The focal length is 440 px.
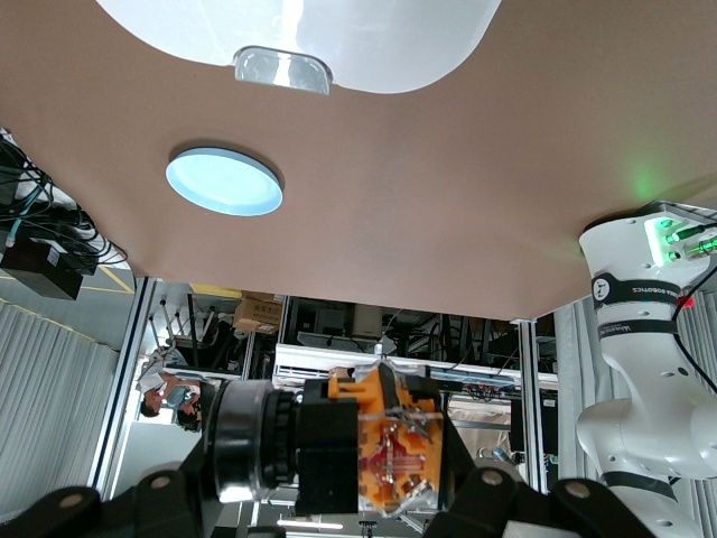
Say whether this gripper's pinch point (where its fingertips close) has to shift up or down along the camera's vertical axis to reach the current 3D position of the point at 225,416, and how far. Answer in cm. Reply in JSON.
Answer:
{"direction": "up", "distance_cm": 1.8}

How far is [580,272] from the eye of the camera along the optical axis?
96.7 centimetres

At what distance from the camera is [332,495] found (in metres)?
0.12

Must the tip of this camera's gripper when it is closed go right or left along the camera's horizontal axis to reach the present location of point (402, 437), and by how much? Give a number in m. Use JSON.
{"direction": "right", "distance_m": 0.023}

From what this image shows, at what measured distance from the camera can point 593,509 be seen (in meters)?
0.10

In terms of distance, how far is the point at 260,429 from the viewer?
123mm

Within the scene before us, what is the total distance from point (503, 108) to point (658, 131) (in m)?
0.20

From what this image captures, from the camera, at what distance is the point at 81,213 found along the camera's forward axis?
888mm

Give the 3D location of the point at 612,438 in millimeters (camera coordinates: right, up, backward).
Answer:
(372, -249, -636)

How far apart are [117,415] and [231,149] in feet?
3.02

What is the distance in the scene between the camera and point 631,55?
1.424ft

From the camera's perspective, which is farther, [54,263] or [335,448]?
[54,263]

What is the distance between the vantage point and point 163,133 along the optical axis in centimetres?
61.7

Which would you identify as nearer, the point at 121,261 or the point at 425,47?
the point at 425,47

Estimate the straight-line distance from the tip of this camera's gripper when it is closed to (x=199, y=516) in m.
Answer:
0.06

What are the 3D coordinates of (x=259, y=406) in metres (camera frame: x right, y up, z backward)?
(-0.030, -0.040, -0.126)

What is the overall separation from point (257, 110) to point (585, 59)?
0.38m

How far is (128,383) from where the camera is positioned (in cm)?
120.5

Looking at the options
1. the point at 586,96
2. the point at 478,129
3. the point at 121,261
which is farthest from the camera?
the point at 121,261

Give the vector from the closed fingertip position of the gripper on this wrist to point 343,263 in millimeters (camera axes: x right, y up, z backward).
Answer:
(-31, 76, -864)

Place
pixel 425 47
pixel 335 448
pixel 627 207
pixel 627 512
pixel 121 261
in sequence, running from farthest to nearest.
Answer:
pixel 121 261 > pixel 627 207 > pixel 425 47 > pixel 335 448 > pixel 627 512

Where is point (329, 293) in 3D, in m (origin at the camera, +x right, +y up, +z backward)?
(-0.090, -0.064, -1.255)

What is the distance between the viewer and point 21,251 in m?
1.01

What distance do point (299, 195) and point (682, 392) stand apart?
638 millimetres

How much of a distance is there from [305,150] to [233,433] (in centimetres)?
55.2

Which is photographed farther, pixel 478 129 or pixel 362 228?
pixel 362 228

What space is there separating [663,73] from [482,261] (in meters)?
0.54
